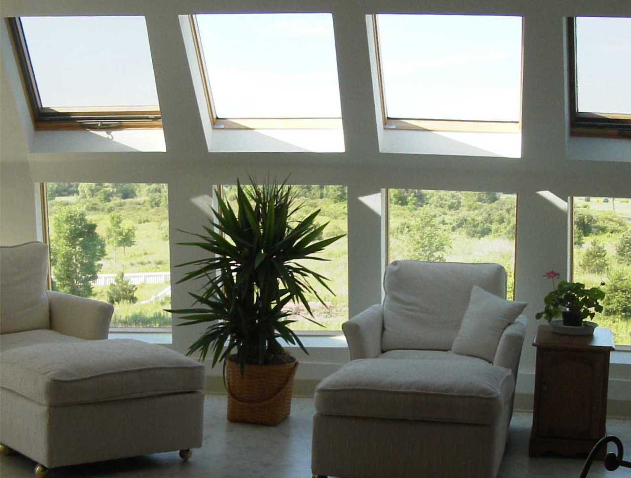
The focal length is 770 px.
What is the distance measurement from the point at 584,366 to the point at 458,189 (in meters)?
1.63

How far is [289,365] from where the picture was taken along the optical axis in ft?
15.2

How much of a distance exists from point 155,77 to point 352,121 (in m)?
1.30

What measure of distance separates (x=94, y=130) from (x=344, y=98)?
1920 mm

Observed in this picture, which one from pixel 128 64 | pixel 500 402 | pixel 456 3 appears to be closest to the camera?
pixel 500 402

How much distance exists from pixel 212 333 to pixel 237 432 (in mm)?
592

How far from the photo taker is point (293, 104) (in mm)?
5262

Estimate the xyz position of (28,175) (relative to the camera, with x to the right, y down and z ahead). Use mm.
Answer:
(-2120, -471, 5684)

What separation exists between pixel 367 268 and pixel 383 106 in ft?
3.64

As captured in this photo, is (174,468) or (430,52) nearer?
(174,468)

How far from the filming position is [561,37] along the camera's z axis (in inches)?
169

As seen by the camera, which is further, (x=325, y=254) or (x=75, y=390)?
(x=325, y=254)

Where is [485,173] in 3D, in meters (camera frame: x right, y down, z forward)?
(1.14, -0.44, 5.14)

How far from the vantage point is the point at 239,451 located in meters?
4.14

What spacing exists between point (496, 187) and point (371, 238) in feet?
2.96

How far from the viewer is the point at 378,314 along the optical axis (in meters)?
4.59

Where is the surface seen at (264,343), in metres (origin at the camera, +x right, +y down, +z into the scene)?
(-0.30, 0.61, 4.52)

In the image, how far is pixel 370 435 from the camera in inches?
138

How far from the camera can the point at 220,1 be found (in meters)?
4.39

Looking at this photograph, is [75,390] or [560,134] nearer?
[75,390]

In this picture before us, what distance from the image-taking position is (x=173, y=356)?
391cm

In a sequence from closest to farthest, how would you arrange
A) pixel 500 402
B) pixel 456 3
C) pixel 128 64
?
pixel 500 402, pixel 456 3, pixel 128 64

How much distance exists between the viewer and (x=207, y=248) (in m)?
4.59
